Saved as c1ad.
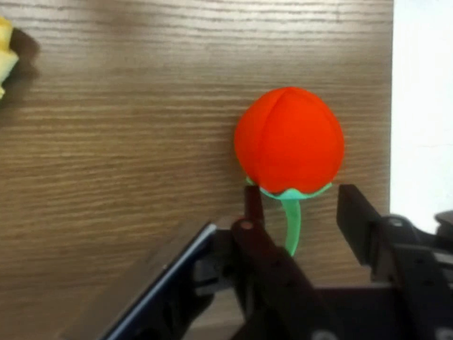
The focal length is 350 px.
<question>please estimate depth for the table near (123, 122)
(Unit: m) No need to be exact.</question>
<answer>around 0.19 metres</answer>
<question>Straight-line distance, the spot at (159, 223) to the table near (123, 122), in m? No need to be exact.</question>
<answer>around 0.06 metres</answer>
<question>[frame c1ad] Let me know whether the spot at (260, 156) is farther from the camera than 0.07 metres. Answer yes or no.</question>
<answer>yes</answer>
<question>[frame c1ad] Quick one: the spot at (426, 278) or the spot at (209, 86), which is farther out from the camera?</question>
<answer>the spot at (209, 86)</answer>
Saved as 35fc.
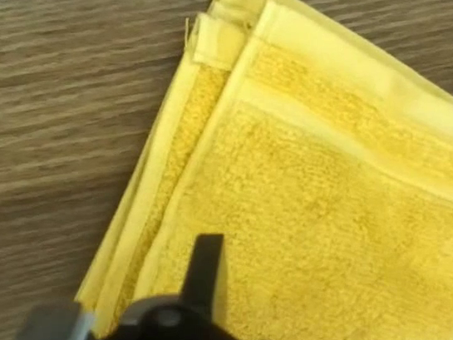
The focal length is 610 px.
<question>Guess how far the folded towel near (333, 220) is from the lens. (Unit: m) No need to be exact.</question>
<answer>around 0.26 metres</answer>
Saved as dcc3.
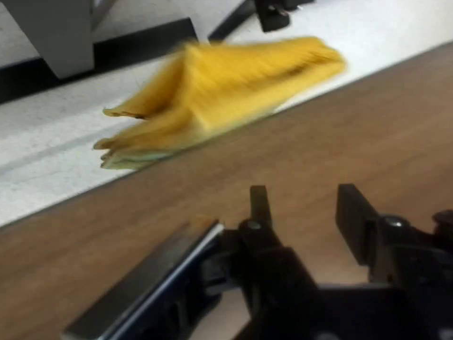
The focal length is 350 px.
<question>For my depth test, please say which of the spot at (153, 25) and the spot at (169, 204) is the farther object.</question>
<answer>the spot at (153, 25)</answer>
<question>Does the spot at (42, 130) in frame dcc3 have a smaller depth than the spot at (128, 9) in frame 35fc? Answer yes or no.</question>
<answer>no</answer>
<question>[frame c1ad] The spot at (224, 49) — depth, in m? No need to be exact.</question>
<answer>around 0.19 metres</answer>
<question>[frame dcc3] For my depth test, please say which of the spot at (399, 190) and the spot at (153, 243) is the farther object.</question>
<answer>the spot at (399, 190)</answer>
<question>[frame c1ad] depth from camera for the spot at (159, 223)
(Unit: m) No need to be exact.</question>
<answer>around 0.19 metres</answer>
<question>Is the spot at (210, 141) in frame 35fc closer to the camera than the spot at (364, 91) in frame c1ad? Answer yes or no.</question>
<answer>no</answer>
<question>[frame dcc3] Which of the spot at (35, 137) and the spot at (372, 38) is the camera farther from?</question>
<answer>the spot at (372, 38)</answer>
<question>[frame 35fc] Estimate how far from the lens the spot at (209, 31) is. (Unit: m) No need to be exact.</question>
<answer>around 0.24 metres</answer>
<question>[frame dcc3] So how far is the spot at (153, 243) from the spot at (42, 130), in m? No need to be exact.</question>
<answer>around 0.71 metres</answer>
